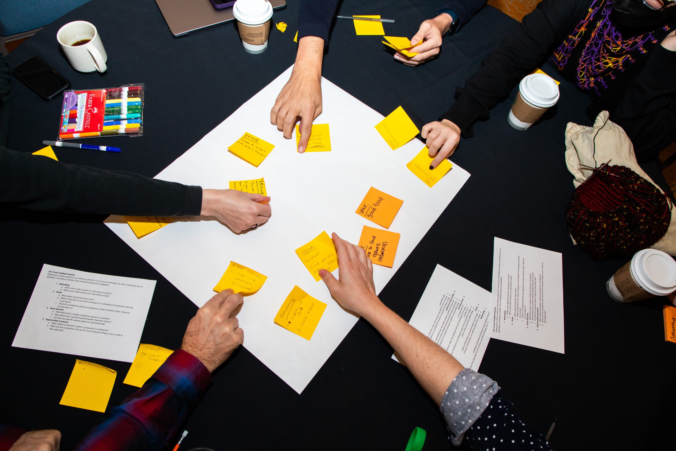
Q1. Looking at the red and black knitted hat, how wide is it (inches)?
A1. About 7.3 inches.

Q2. The yellow sticky note seen at x=88, y=386 less wide than 4 inches? Answer yes or no.
A2. Yes.

Q3. In this image, is the black smartphone narrower than 1.3 inches? Answer yes or no.
A3. No.

Q4. Please, the length of the disposable coffee cup seen at x=533, y=100 (inches)?
A4. About 4.8 inches.

Q5. Depth estimate for the red and black knitted hat, please. (Unit: inches)
A5. About 29.9 inches.

Q6. Checking: how far is the disposable coffee cup seen at x=533, y=100 from my camera right now (inches)?
A6. About 33.3 inches.

